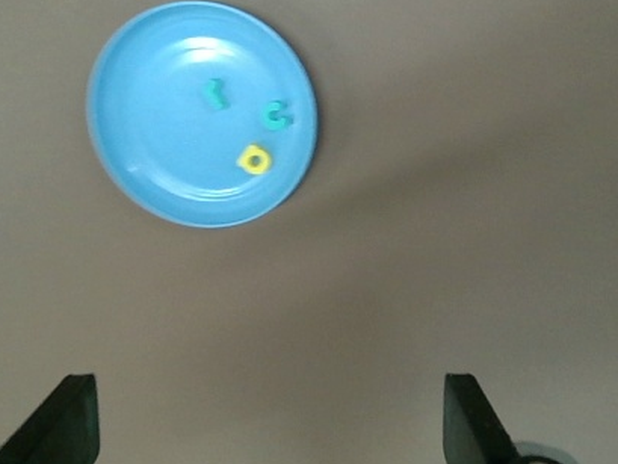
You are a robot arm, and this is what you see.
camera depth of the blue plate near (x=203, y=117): 521 mm
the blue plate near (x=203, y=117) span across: 200 mm
